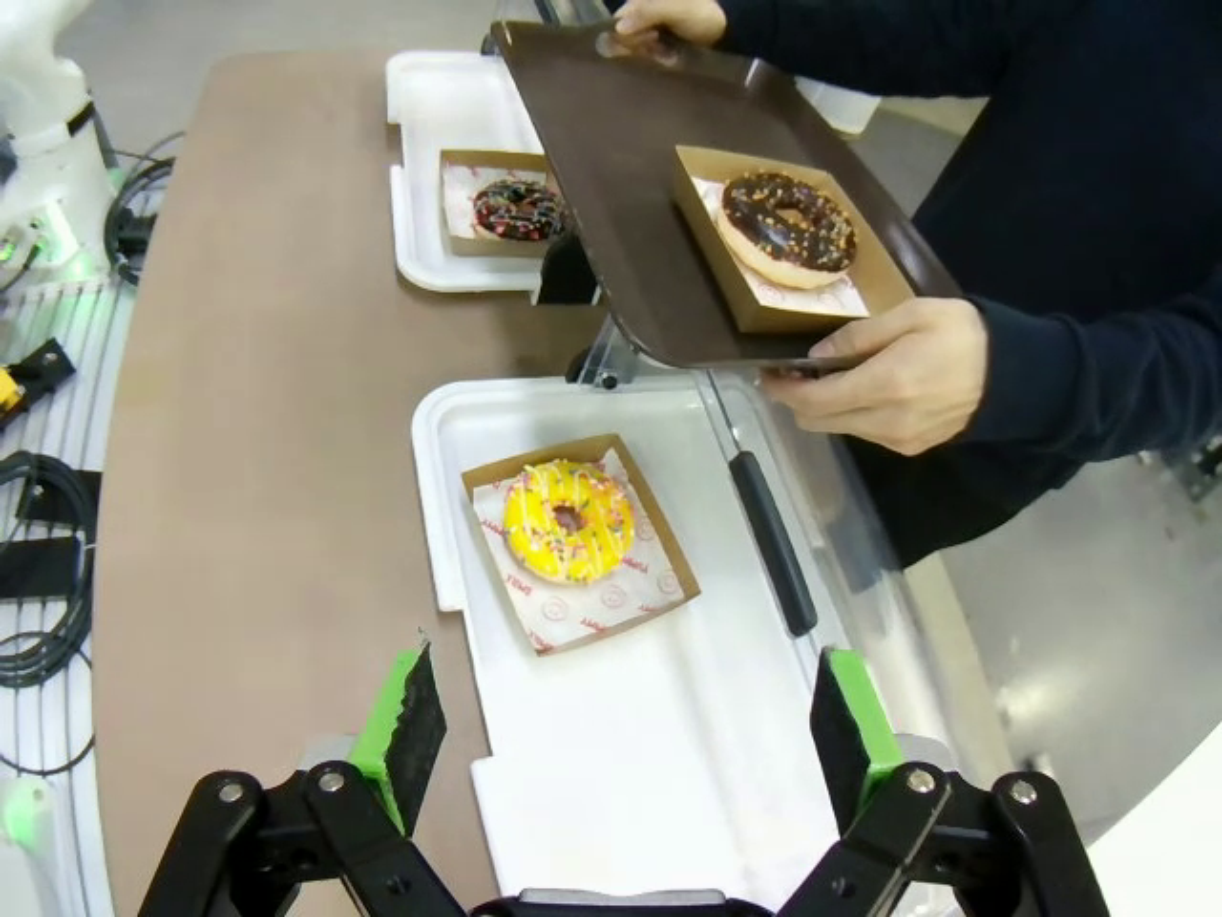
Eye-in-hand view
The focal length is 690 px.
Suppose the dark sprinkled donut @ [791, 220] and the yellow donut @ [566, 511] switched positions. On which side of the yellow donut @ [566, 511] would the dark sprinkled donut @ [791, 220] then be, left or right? Left
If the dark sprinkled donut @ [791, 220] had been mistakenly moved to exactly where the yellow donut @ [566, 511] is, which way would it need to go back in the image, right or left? Right
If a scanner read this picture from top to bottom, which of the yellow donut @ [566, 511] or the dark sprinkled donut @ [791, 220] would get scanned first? The dark sprinkled donut
